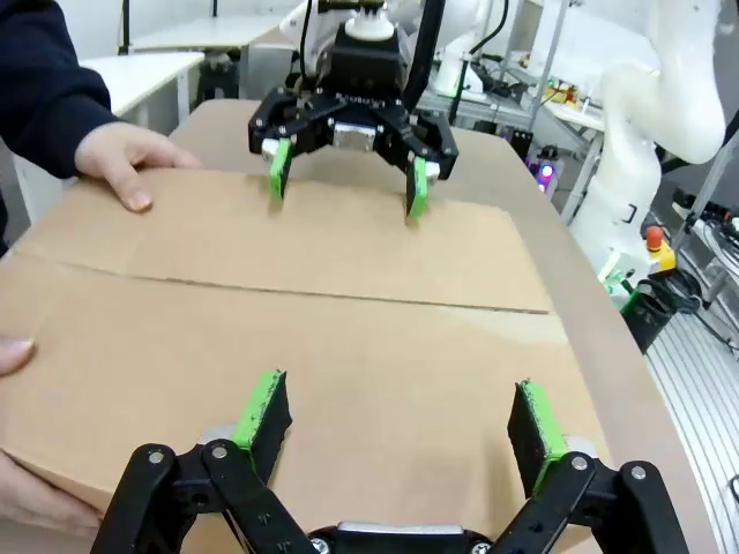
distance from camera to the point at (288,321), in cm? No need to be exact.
20cm
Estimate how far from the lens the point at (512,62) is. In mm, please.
1851mm
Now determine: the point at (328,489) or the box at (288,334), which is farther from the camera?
the box at (288,334)
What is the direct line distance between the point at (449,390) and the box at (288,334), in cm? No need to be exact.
8cm
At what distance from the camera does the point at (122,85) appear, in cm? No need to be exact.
80cm
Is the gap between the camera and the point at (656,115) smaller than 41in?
yes
